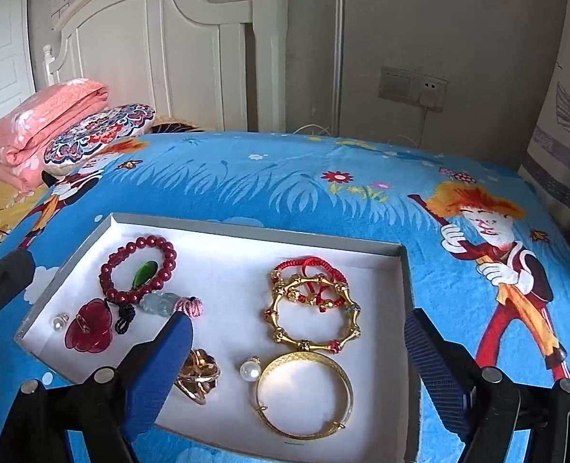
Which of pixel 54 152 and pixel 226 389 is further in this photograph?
pixel 54 152

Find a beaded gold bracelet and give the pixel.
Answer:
[314,321]

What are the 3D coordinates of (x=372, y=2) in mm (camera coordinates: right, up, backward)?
(210, 581, -556)

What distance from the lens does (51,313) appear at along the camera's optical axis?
0.196 m

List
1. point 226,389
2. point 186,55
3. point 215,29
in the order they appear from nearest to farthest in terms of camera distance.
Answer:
point 226,389 < point 215,29 < point 186,55

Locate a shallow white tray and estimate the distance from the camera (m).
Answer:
(248, 232), 0.258 m

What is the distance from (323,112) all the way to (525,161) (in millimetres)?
553

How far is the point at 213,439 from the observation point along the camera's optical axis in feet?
0.474

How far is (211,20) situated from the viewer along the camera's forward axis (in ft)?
2.300

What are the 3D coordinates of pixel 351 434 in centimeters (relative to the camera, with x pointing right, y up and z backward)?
(3.9, -12.3, -14.5)

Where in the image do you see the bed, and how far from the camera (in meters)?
[346, 150], 0.448 meters

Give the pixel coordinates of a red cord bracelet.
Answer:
[313, 261]

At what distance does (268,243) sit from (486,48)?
28.51 inches

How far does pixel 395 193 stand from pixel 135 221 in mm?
307

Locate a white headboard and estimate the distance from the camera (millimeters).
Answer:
(163, 35), 787 millimeters

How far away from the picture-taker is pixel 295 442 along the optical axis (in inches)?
5.67

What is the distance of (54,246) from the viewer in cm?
29.0

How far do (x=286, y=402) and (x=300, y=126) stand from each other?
81.0 cm

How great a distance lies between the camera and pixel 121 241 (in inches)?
10.82

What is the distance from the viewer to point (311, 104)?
2.618ft

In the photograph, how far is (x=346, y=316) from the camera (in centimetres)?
21.4

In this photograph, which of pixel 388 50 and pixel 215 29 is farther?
pixel 215 29

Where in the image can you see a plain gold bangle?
(305, 395)
